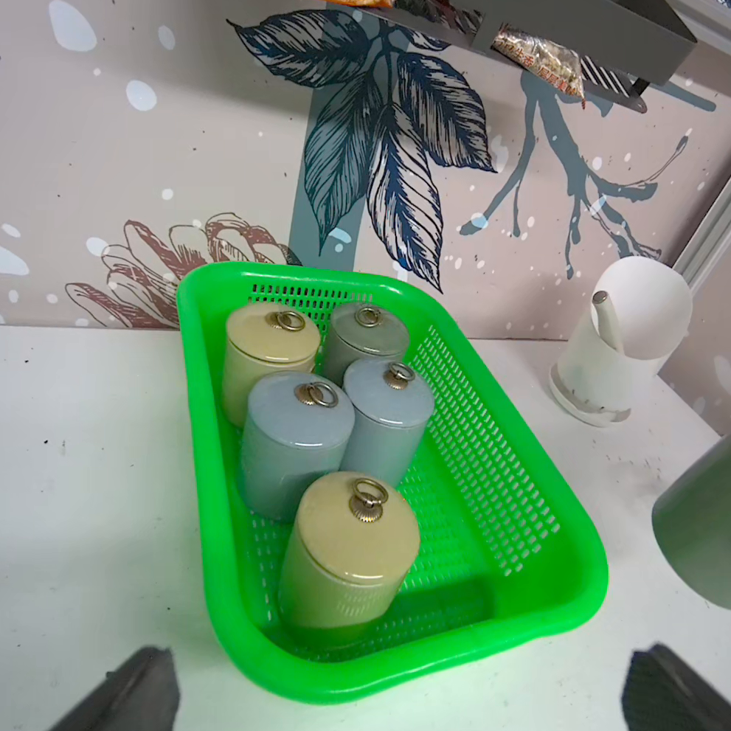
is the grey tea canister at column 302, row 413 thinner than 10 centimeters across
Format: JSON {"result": true}
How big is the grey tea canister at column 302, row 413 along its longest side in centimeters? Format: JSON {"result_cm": 10.9}
